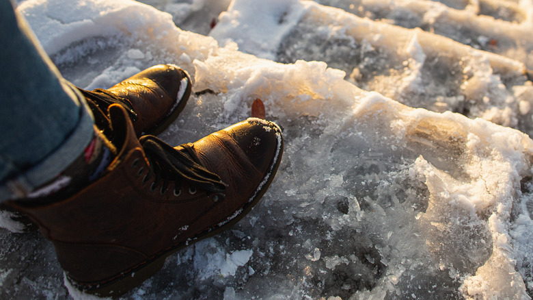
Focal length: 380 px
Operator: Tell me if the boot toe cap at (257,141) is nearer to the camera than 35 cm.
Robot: No
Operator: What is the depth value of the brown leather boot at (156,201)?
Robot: 39.2 cm
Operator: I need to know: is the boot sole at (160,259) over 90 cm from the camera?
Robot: No
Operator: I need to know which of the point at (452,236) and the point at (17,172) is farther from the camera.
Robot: The point at (452,236)
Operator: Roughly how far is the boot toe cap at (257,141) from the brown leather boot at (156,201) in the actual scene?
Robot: 15.1 cm
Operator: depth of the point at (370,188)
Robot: 51.0 cm
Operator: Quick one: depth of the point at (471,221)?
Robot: 47.2 cm
